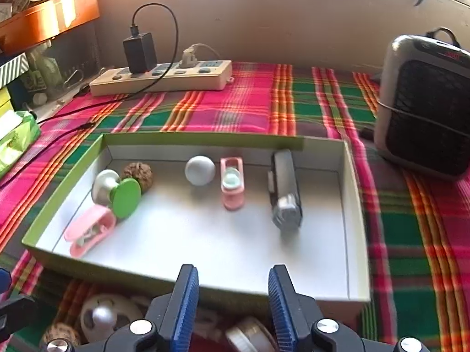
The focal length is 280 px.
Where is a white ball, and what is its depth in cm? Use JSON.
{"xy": [199, 170], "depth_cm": 23.6}
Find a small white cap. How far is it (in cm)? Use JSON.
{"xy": [251, 343], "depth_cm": 13.0}
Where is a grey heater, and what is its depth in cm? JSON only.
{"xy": [434, 111], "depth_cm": 19.0}
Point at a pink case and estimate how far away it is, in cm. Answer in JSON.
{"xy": [232, 181], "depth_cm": 21.8}
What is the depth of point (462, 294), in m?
0.151
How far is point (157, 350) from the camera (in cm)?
7.3
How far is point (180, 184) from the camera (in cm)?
25.2
